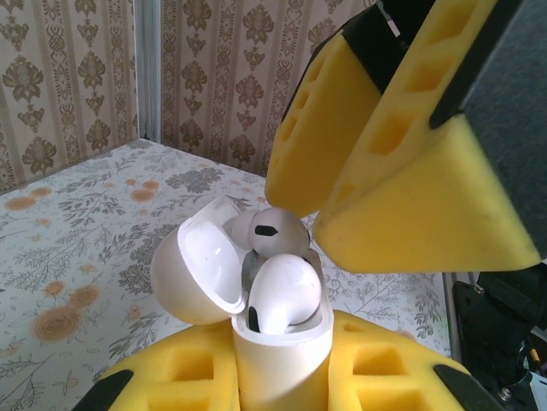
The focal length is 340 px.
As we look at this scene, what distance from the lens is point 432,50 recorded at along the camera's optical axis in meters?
0.064

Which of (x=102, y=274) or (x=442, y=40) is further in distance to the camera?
(x=102, y=274)

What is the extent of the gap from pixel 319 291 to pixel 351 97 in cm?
7.5

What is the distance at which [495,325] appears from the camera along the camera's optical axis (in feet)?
1.358

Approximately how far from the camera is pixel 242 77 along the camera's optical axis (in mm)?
742

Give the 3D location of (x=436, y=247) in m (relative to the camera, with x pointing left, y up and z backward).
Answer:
(-0.031, -0.008, -0.064)

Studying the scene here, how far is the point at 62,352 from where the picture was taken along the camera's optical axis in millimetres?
342

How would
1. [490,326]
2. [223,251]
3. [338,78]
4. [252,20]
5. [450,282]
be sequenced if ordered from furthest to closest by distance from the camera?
[252,20] → [450,282] → [490,326] → [338,78] → [223,251]

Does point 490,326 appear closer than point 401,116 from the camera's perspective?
No

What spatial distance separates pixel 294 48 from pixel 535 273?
0.555 meters

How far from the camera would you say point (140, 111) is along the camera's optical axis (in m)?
0.840

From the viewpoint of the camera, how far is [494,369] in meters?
0.402

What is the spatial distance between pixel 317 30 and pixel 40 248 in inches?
23.41

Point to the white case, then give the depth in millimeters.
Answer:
(282,366), 62 millimeters

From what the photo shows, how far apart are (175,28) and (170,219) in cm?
45.7

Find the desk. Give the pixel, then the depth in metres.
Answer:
(74, 258), 0.455 metres

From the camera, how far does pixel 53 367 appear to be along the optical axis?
1.077ft

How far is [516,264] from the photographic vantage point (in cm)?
5.9

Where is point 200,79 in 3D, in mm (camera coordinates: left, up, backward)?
(169, 290, -780)
